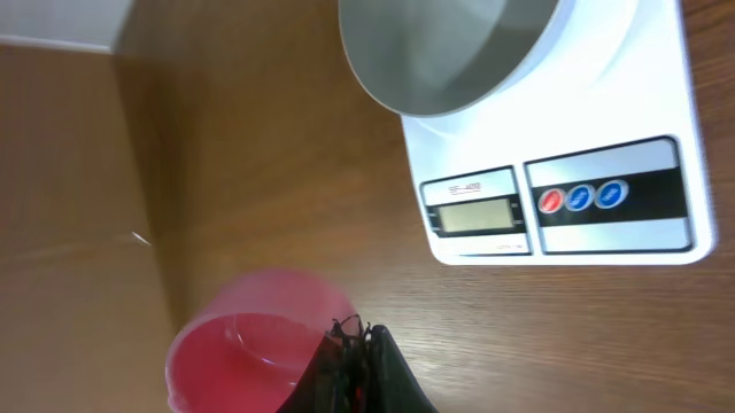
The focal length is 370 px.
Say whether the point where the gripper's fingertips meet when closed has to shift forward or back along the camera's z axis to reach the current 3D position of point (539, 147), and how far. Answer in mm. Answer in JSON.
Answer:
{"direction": "forward", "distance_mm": 109}

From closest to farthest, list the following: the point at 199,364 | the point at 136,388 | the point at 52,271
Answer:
the point at 199,364
the point at 52,271
the point at 136,388

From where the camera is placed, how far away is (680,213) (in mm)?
170

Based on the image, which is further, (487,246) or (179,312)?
(179,312)

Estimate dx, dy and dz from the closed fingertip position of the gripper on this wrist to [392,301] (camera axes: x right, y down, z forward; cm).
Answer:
(2.5, 5.0, 23.9)

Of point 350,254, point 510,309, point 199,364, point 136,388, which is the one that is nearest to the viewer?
point 199,364

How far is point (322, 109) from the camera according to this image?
1.178ft

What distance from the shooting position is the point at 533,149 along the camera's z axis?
20.6 cm

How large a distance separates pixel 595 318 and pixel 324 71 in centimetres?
29.0

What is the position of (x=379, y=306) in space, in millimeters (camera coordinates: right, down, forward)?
(14, 94, 346)

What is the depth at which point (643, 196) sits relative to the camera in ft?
0.582

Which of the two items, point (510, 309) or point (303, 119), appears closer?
point (510, 309)

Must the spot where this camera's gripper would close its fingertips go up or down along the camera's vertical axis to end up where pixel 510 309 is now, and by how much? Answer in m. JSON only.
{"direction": "down", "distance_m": 0.036}

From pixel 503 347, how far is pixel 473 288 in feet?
0.148

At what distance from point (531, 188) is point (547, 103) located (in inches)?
1.88

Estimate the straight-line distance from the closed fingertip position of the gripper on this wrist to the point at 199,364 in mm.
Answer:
66

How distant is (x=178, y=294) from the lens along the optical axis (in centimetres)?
75.8

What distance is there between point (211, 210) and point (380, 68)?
0.448m

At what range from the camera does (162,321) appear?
81.8 centimetres

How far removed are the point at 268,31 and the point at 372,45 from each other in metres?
0.240

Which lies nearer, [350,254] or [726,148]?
[726,148]

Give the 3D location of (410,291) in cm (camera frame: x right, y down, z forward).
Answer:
(3.9, 7.3, 31.7)

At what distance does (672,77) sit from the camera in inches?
6.33

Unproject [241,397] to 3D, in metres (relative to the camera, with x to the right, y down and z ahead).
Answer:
(-0.043, 0.067, 0.130)

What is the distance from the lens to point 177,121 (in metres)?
0.616

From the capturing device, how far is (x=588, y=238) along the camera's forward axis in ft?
0.655
